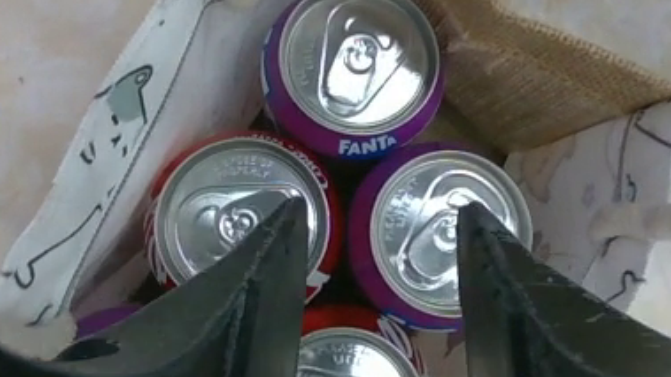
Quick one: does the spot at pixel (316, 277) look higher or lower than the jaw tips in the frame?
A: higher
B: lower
B: lower
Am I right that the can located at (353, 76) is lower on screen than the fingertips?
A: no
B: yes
A: no
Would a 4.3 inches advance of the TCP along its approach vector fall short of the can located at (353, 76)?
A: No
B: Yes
A: No
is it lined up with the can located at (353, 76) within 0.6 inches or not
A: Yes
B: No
B: No
